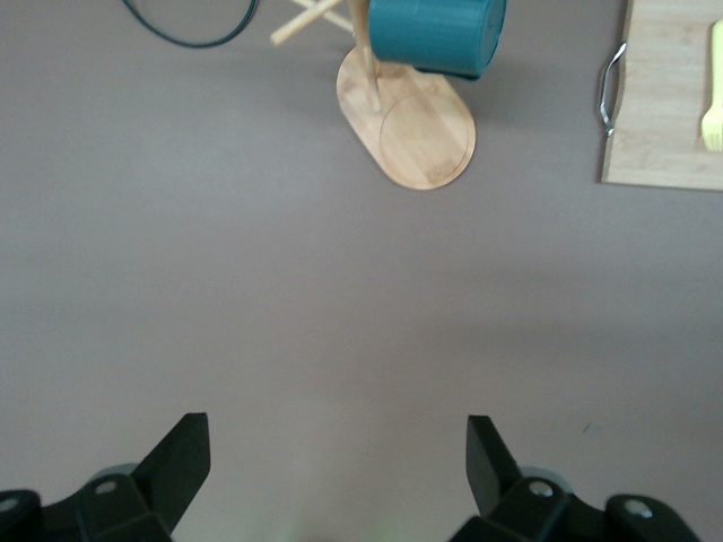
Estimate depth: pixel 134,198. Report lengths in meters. 0.627 meters
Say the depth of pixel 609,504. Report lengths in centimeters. 10.2 centimeters
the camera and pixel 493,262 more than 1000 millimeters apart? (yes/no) no
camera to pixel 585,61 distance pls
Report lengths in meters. 0.575 meters
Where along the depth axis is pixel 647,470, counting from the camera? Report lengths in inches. 25.8 inches
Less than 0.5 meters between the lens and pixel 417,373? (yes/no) no
